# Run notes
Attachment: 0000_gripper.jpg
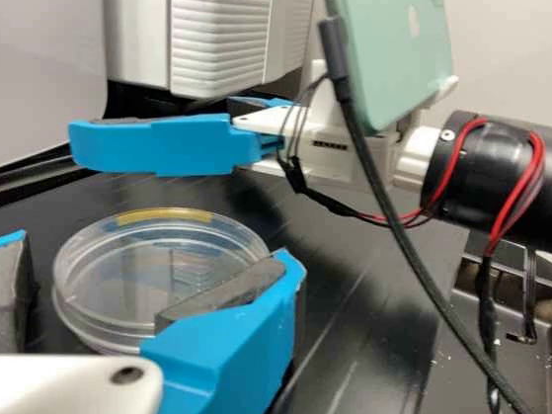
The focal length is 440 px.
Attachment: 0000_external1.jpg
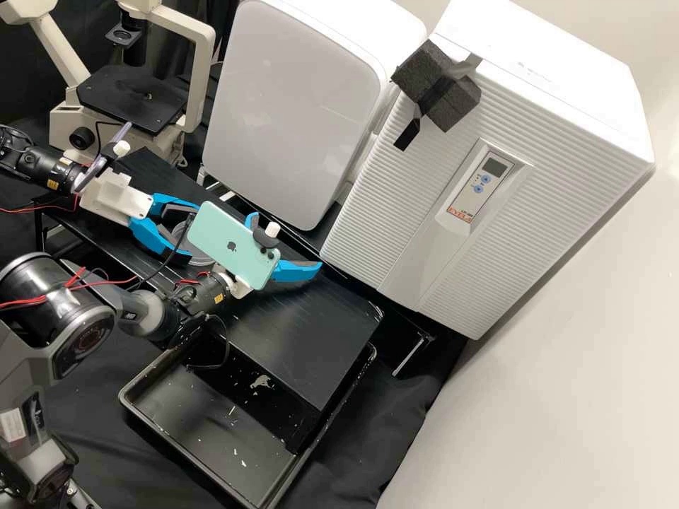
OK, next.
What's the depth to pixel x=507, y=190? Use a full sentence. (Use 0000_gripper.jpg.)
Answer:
From the lens, pixel x=507, y=190 is about 190 mm away.
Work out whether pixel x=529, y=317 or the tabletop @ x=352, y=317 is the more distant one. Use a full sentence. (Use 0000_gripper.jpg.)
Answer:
Measured from the camera, the farther of pixel x=529, y=317 and the tabletop @ x=352, y=317 is pixel x=529, y=317.
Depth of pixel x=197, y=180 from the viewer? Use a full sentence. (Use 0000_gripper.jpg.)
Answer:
The camera is separated from pixel x=197, y=180 by 328 mm.
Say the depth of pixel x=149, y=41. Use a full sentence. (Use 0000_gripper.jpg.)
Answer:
The camera sees pixel x=149, y=41 at a depth of 380 mm.
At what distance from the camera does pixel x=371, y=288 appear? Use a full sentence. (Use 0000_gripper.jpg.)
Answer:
The range from the camera to pixel x=371, y=288 is 234 mm.
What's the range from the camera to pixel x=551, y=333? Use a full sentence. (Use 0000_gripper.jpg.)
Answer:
The z-distance from the camera to pixel x=551, y=333 is 486 mm.
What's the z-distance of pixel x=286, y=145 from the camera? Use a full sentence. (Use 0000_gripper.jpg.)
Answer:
The estimated depth of pixel x=286, y=145 from the camera is 245 mm.
